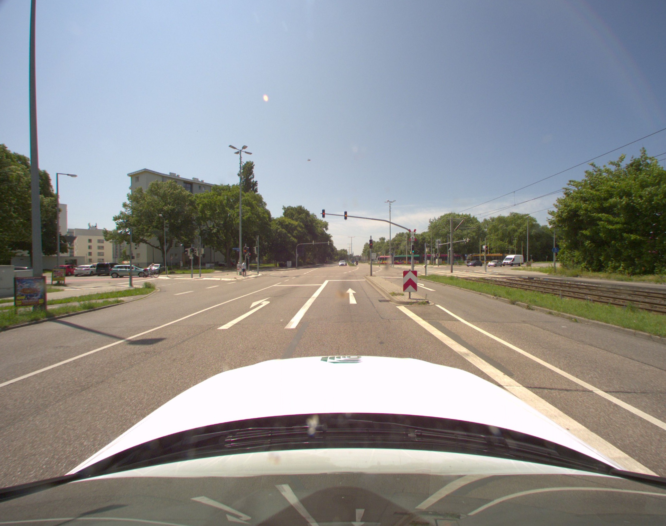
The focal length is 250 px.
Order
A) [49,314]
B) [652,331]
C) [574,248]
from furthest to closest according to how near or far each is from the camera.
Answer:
[574,248]
[49,314]
[652,331]

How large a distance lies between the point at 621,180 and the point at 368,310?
26522mm

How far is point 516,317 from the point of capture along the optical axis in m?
6.88

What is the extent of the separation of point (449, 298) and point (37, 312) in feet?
45.3

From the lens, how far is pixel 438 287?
47.1 ft

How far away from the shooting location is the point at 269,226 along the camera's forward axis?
55.1 meters

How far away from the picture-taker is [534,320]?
21.3 feet

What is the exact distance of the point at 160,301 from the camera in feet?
34.5

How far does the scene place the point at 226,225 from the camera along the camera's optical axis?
5136 centimetres

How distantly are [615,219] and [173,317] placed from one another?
102 feet

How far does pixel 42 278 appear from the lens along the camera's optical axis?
7.86 metres

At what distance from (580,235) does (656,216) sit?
224 inches

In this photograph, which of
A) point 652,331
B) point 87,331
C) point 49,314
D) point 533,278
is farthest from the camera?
point 533,278

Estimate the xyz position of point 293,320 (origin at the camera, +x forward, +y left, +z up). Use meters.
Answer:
(6.41, 1.13, -1.51)

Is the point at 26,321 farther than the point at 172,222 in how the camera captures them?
No

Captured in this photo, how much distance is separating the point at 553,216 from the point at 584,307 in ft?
88.0

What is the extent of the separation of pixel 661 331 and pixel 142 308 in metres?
14.0

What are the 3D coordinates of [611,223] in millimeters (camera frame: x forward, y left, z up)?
(21456, -23546, 3238)

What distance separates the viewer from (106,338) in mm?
5381

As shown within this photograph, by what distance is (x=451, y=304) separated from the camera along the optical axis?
27.3 ft

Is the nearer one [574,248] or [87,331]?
[87,331]

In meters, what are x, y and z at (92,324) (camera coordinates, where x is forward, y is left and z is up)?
(6.49, 6.39, -1.63)

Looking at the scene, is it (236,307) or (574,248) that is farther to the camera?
(574,248)
